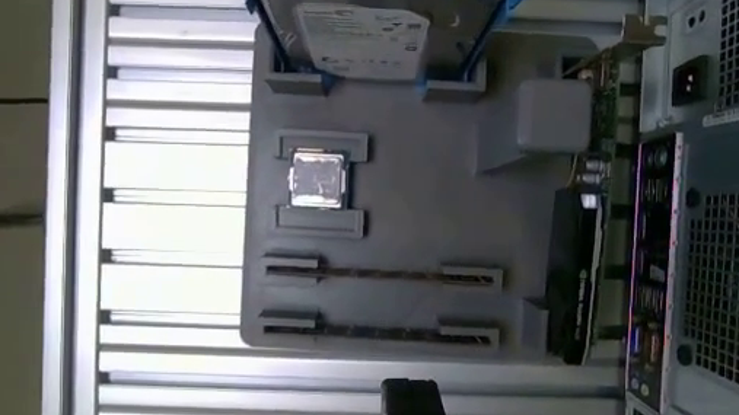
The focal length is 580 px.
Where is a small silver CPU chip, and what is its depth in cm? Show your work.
Location: (318, 171)
Edge pixels: (289, 179), (346, 179)
Apparent size = 346 - 289 = 57 px
Real size ≈ 3.4 cm
Distance = focal length · real size / apparent size = 580 · 3.4 / 57 = 34.6 cm
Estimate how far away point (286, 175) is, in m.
0.358
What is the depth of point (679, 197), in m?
0.312
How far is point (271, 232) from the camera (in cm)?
35.9
